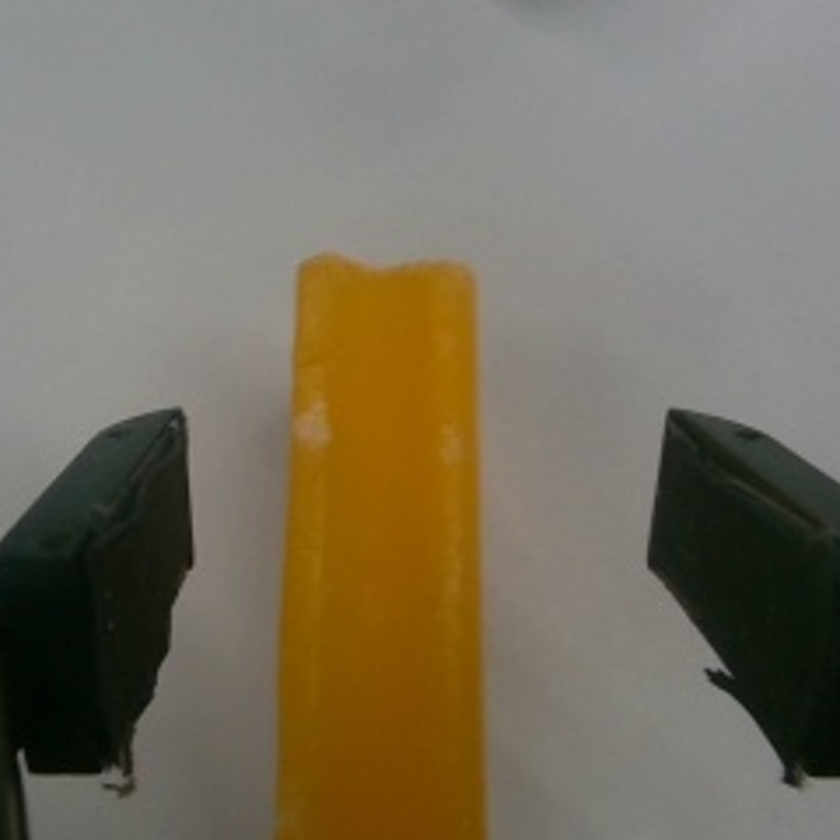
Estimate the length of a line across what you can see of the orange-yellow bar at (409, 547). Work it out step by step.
Actual size ≈ 2.9 cm
Opposite edges: (288, 547), (477, 547)
Apparent size = 477 - 288 = 189 px
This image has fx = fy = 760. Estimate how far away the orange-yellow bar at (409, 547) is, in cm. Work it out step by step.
Depth = focal length * actual size / apparent size = 760 * 2.9 / 189 = 11.7 cm
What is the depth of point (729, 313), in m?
0.189
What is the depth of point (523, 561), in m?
0.174
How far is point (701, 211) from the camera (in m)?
0.195
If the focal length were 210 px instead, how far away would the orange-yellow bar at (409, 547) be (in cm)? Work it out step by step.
Depth = focal length * actual size / apparent size = 210 * 2.9 / 189 = 3.2 cm
